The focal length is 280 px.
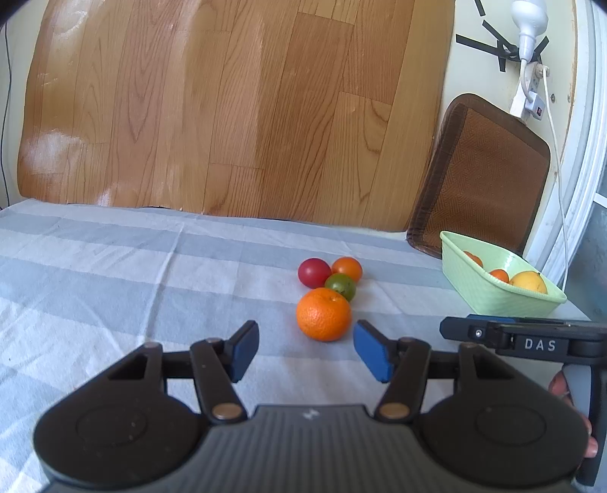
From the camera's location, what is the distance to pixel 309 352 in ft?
0.623

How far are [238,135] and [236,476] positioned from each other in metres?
0.418

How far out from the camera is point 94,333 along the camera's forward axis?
14.7 centimetres

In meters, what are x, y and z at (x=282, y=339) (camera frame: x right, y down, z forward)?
(-0.020, 0.056, 0.196)

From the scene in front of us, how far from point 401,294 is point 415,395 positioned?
0.237 m

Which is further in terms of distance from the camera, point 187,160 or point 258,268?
point 187,160

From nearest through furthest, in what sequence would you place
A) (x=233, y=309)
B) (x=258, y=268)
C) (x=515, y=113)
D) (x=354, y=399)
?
(x=354, y=399), (x=233, y=309), (x=258, y=268), (x=515, y=113)

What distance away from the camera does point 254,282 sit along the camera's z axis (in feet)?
0.832

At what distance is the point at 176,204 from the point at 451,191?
471mm

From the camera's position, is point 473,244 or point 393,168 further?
point 393,168

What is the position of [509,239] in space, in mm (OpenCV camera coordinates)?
(476, -51, 552)

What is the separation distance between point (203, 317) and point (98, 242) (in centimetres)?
17.7

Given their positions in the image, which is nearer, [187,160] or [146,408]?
[146,408]

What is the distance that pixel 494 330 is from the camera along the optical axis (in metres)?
0.164

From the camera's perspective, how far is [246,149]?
1.281 feet

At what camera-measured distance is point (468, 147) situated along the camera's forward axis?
41.9cm

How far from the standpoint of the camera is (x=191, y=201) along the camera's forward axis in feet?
1.318

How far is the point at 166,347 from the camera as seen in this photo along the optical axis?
160 mm

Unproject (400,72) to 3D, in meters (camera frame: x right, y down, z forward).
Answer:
(0.144, -0.300, 0.361)

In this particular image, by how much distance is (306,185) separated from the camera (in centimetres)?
43.7

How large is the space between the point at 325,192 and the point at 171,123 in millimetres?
270

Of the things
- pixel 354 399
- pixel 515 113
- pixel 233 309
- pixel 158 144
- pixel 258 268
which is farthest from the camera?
pixel 515 113

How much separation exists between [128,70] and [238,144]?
23.0 cm
